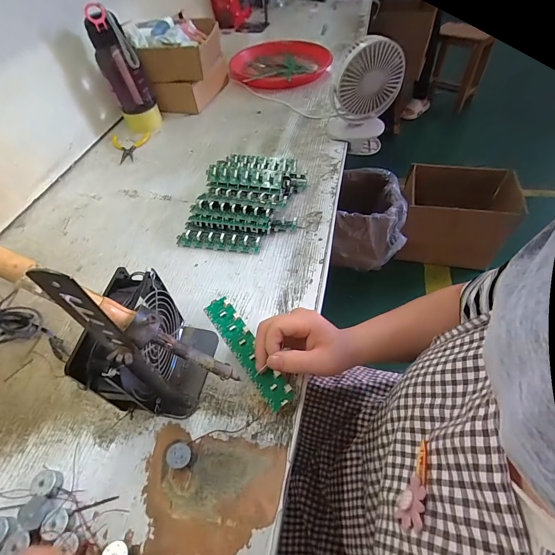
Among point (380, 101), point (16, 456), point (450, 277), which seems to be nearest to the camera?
point (16, 456)

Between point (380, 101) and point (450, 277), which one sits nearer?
point (380, 101)

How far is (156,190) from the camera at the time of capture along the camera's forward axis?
2.027 feet

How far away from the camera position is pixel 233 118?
737 mm

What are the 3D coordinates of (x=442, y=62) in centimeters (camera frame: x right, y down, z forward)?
(90.6, -117.9, 173.4)

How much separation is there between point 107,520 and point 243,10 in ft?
5.34

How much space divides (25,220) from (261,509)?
2.088 ft

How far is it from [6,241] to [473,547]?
72.5cm

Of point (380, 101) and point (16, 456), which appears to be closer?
point (16, 456)

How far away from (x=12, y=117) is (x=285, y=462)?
0.74 meters

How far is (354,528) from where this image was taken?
0.38m

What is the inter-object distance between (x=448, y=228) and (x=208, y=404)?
1190 mm

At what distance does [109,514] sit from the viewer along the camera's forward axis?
302mm

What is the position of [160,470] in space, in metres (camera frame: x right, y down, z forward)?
(-0.120, 0.198, 0.324)

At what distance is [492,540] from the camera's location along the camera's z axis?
0.602 ft

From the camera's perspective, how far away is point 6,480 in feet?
1.06

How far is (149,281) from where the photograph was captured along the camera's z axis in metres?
0.34

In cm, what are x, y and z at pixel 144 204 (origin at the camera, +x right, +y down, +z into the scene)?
(-25.1, -13.9, 59.8)

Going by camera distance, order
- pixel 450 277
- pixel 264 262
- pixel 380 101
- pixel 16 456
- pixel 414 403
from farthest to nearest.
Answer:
pixel 450 277
pixel 380 101
pixel 264 262
pixel 16 456
pixel 414 403

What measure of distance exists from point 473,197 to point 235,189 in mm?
992

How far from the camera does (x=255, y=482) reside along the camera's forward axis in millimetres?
312

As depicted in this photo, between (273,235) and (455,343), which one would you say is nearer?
(455,343)

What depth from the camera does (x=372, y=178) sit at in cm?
121.7
